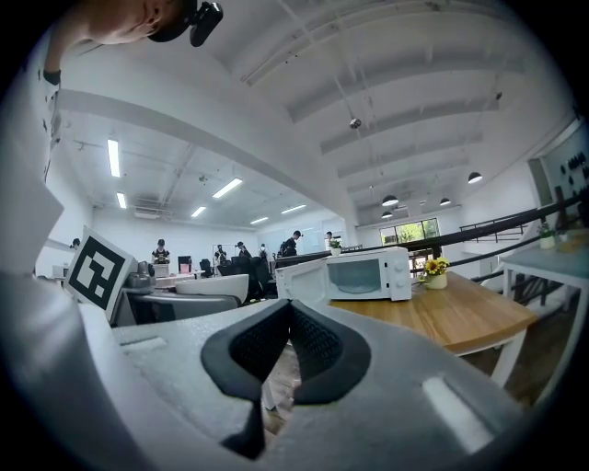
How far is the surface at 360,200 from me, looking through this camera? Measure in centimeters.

approx. 558.4 centimeters

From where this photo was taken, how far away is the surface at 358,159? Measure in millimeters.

approx. 3696 millimeters

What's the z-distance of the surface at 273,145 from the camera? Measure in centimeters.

approx. 180.1 centimeters

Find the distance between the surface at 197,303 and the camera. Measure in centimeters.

approx. 10.6 centimeters

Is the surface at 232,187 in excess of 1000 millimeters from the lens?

yes

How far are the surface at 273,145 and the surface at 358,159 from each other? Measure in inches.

approx. 121.9 inches

